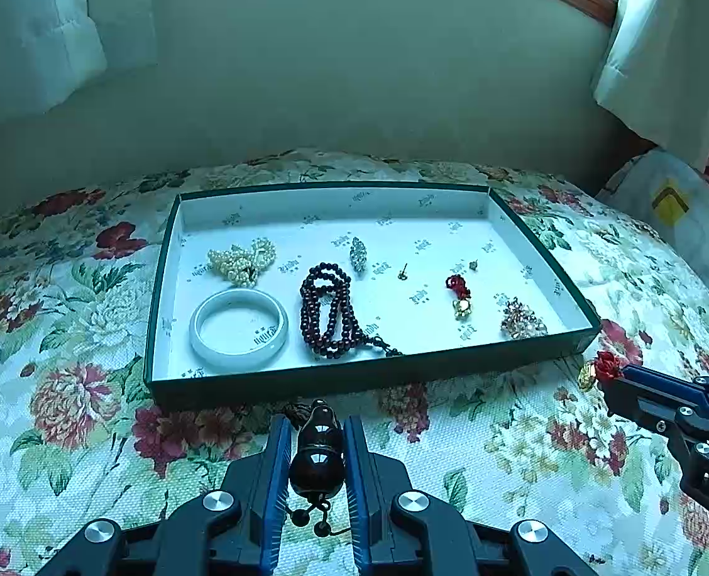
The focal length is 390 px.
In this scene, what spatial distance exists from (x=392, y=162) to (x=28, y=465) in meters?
0.55

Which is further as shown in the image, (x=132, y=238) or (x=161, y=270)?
(x=132, y=238)

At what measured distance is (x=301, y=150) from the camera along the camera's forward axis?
0.52 meters

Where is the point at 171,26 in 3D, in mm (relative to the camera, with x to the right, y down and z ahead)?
(-230, -363, 392)

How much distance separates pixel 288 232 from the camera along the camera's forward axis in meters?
0.36

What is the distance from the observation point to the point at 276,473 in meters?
0.08

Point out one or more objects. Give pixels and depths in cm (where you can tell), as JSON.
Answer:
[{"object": "dark gourd-shaped pendant", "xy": [316, 461], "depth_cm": 9.8}, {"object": "white bangle", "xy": [239, 329]}, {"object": "cluster brooch", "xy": [523, 320], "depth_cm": 29.1}, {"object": "red knot charm", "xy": [459, 295], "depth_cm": 31.6}, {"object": "floral bedspread", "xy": [4, 430], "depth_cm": 17.1}, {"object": "shallow green-edged tray", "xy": [362, 370], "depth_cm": 22.1}]

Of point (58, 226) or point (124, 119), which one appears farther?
point (124, 119)

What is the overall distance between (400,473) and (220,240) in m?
0.30

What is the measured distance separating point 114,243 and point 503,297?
0.39 meters

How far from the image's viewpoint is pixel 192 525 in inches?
2.35

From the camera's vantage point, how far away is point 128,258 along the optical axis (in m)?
0.31

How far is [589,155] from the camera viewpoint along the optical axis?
742mm

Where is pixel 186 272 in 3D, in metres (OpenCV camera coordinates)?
(-0.139, -0.015, 0.303)

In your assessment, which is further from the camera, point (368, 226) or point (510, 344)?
point (368, 226)

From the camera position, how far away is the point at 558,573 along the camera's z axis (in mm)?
49

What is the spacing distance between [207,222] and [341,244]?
132 millimetres

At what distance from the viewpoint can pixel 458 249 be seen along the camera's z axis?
372 millimetres
